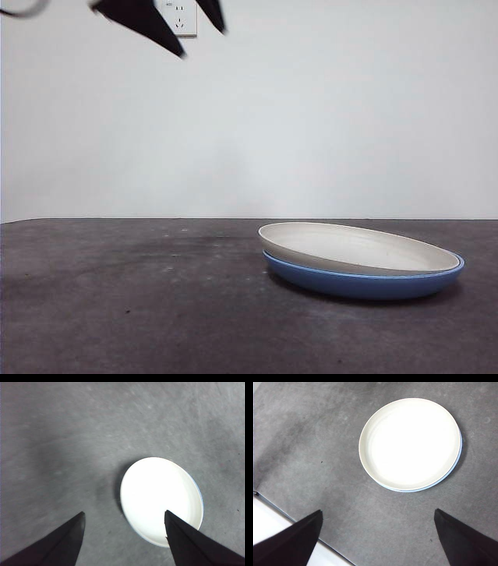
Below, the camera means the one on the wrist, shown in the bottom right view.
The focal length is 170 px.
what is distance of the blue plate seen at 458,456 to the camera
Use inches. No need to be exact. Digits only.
12
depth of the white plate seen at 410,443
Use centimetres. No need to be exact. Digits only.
38
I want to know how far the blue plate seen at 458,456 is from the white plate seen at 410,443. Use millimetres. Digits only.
104
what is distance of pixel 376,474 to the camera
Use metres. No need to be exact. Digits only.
0.37
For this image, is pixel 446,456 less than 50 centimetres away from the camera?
yes
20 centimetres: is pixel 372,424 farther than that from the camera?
yes
